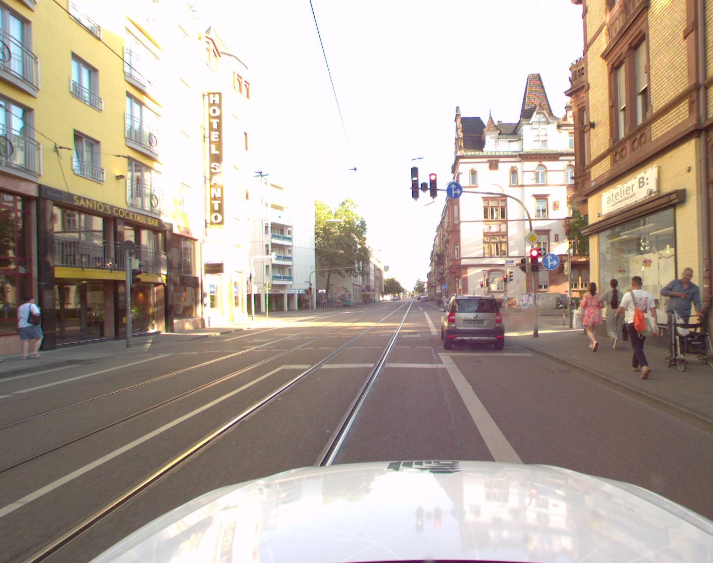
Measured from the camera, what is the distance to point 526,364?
9.76 meters

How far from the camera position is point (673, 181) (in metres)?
8.74

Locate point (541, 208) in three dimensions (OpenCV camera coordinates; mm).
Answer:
(20860, -8075, 46379)

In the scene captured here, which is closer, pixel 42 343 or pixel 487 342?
pixel 487 342

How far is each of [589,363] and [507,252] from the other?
40.1 metres

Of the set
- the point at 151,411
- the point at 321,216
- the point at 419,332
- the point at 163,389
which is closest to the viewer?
the point at 151,411

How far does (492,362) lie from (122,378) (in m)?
8.47

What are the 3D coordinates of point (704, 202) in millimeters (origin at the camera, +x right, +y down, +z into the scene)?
(6966, -1567, 7855)

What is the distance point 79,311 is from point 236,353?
1495cm

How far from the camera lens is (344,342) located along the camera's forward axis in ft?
52.4

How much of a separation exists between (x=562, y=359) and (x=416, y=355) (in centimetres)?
378

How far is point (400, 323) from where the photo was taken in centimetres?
2554

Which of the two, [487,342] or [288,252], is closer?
[487,342]

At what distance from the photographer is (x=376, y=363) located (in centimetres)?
1038

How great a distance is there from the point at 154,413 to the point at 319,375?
3.11 metres

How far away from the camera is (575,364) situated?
28.7ft

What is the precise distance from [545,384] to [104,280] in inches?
646

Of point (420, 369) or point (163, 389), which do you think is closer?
point (163, 389)

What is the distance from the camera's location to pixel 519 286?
152ft

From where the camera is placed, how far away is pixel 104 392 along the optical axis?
29.0 ft

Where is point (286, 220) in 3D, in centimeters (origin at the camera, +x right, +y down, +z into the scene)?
(-921, -841, 6358)

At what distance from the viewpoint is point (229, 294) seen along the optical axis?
30421mm

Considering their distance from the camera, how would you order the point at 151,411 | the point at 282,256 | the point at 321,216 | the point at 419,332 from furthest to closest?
the point at 321,216
the point at 282,256
the point at 419,332
the point at 151,411
